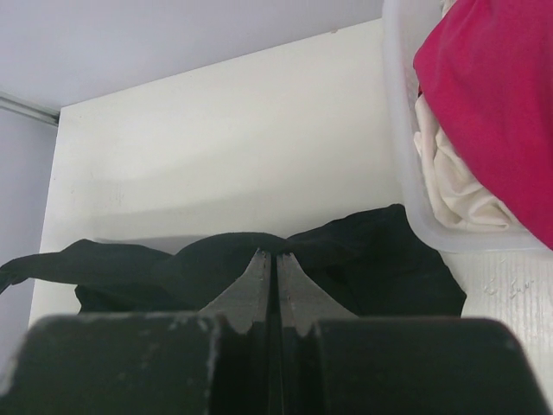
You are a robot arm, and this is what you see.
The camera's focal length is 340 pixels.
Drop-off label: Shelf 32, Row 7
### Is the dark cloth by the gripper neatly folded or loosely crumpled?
Loosely crumpled

### How much further from the lens than the point located at x=450, y=185 is point x=507, y=316? Roughly is fine.
about 0.04 m

### Looking at this photo, what's the depth of the white plastic basket located at x=404, y=164? Roughly is fine.
about 0.29 m

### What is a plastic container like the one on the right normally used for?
It is normally used for holding or storing things such as clothes.

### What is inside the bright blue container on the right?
The container is white; it holds cloth

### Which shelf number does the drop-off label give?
The label gives shelf 32.

